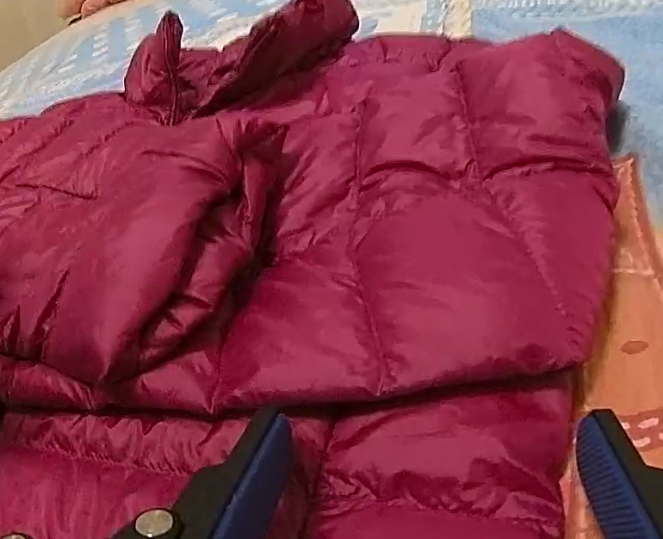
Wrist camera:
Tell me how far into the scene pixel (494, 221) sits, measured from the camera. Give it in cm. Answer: I'd estimate 15.5 centimeters.
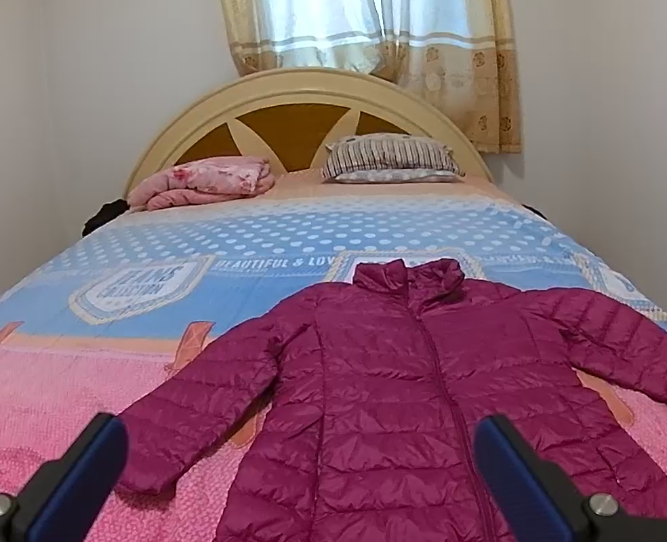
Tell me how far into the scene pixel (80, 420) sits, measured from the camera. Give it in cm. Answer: I'd estimate 43.6 centimeters.
